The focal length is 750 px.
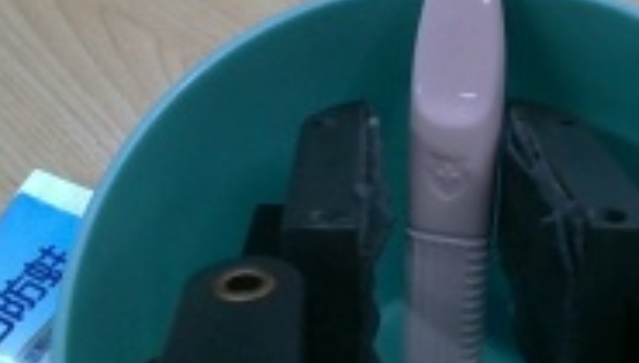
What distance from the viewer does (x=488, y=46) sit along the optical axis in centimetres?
8.5

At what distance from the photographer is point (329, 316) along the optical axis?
0.075 metres

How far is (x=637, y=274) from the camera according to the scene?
2.82 inches

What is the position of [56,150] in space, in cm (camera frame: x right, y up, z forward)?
(-7.6, 0.9, 22.4)

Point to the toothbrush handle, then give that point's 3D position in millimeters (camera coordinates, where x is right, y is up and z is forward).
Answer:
(454, 160), at (16, 2, 87)

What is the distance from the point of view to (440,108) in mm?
85

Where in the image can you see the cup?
[164, 160]

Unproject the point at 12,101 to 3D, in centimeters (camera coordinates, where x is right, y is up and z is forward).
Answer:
(-9.4, 2.5, 23.6)

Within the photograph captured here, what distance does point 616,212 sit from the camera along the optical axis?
7.3cm

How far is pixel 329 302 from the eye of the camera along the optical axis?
7.5 centimetres

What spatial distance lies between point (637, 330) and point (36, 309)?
147 mm

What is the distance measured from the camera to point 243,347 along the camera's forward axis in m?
0.063

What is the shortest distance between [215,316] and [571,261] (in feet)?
0.113

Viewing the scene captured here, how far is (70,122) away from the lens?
0.749 ft
